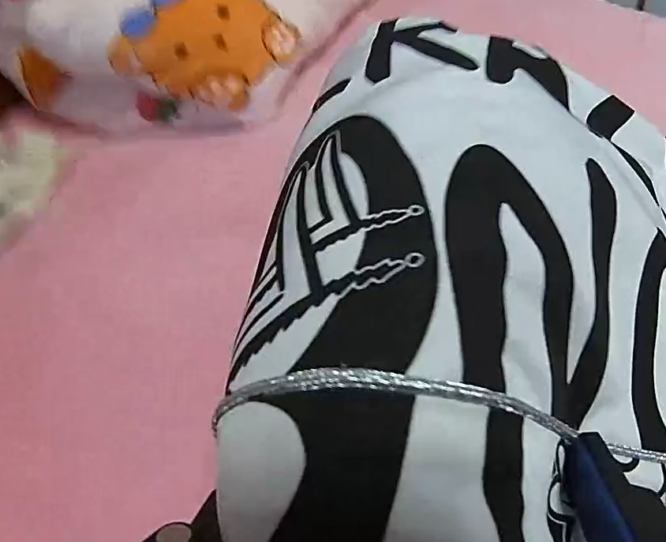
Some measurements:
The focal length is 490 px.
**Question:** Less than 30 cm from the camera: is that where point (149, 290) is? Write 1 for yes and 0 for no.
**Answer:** 0

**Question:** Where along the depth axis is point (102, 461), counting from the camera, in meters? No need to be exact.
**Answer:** The depth is 0.28 m.

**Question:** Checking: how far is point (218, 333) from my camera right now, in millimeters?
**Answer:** 340 mm from the camera.

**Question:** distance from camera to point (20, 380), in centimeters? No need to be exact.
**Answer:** The depth is 34 cm.

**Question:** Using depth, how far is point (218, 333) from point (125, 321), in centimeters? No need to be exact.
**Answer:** Around 8 cm.

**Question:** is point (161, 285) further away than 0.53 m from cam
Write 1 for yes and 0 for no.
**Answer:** 0

